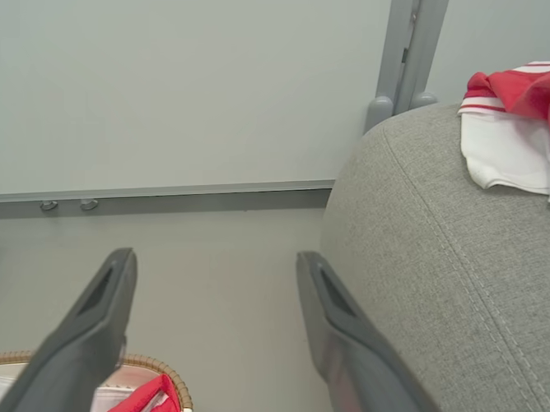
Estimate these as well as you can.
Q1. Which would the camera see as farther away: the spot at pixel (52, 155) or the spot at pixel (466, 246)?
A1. The spot at pixel (52, 155)

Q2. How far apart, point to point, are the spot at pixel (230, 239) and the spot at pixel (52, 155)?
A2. 14.3 inches

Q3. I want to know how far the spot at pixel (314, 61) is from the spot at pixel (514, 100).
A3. 13.7 inches

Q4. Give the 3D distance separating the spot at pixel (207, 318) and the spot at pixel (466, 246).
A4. 16.6 inches

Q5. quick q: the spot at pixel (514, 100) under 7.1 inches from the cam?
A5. No

